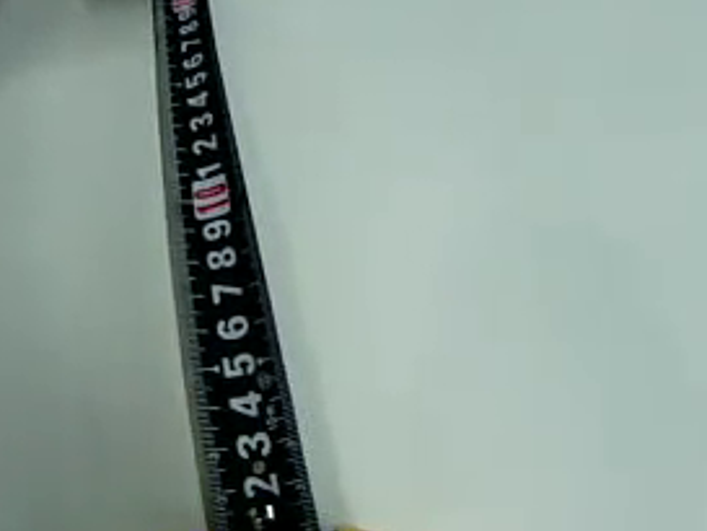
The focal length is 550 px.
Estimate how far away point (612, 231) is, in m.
0.158
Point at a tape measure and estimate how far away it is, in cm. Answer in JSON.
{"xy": [257, 490], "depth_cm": 12.0}
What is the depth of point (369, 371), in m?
0.146
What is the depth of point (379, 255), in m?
0.159
